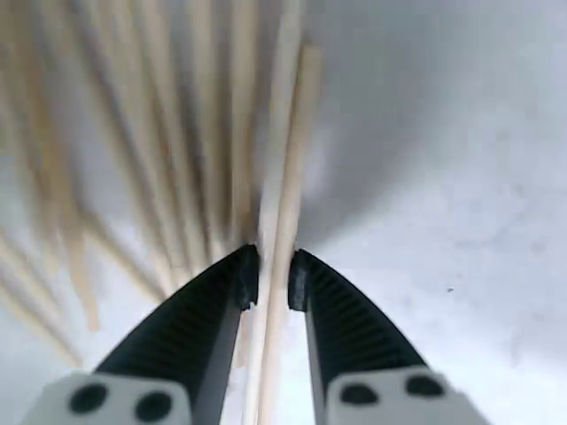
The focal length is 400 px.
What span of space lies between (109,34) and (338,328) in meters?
0.091

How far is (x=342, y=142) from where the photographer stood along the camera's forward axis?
0.376ft

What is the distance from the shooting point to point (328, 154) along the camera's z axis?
11.7 centimetres

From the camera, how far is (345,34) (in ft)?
0.325

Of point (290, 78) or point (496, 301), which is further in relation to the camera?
point (496, 301)

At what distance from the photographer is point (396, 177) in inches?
4.66

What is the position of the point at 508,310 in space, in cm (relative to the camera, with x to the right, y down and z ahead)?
(7.9, 3.6, 13.9)

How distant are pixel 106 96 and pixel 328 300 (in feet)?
0.263

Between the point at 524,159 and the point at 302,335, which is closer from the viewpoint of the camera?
the point at 524,159

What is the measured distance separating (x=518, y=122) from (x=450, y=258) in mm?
46

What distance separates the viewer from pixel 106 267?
0.458 feet

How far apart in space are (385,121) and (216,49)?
0.049m

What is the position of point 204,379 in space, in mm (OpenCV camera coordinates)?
(-15, 35, 82)

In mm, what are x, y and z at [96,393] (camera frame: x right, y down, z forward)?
(-33, 34, 74)

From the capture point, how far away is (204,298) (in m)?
0.105

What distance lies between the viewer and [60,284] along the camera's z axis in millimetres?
145

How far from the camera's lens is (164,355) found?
0.087 metres

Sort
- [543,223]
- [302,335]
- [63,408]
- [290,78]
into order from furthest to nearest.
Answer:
[302,335], [543,223], [290,78], [63,408]

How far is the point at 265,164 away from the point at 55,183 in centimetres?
6.5

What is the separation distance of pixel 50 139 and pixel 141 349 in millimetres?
68

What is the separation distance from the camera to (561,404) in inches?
6.40

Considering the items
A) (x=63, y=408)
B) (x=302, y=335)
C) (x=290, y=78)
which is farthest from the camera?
(x=302, y=335)

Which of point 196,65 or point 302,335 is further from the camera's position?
point 302,335
